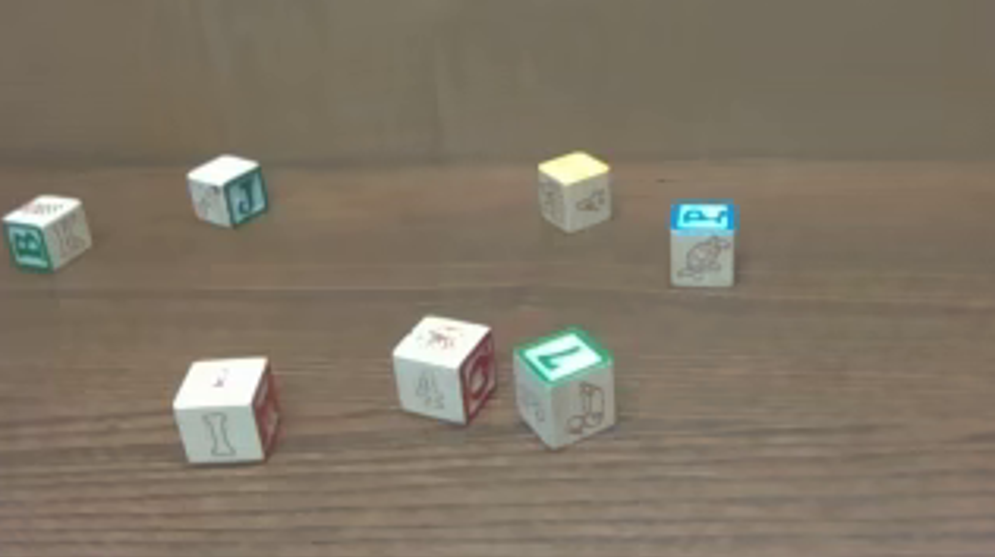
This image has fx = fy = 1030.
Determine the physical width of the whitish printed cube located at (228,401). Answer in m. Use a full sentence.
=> The whitish printed cube located at (228,401) has a width of 0.039 m.
